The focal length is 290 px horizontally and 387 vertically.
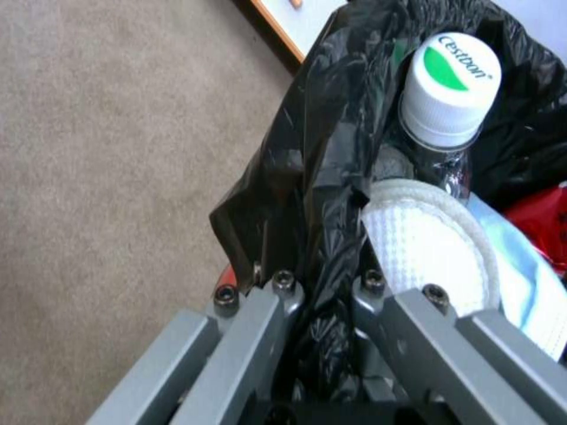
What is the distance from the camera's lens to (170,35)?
0.865 m

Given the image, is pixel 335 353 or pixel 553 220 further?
pixel 553 220

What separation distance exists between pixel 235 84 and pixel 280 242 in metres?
0.909

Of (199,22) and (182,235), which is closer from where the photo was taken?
(182,235)

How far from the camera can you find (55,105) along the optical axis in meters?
0.582

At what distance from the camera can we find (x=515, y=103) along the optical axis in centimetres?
14.0

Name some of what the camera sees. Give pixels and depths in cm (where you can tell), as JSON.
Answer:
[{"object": "white lid", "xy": [425, 236], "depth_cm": 12.2}, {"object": "capped bottle", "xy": [452, 89]}]

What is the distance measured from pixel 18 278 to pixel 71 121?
263 millimetres

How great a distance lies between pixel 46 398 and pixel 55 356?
0.043 m

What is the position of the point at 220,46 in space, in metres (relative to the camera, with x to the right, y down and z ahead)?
(-0.217, -0.423, 0.984)

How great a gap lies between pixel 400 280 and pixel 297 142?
0.203 feet

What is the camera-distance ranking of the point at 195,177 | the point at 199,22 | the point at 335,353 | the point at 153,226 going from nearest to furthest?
the point at 335,353
the point at 153,226
the point at 195,177
the point at 199,22

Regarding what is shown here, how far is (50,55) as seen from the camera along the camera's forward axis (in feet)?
2.037

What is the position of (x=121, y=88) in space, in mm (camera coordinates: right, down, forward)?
(-392, -222, 690)

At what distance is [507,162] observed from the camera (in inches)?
6.05

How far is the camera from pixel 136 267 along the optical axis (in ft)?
1.802

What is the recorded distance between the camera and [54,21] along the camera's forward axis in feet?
2.162

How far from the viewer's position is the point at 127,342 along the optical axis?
493mm
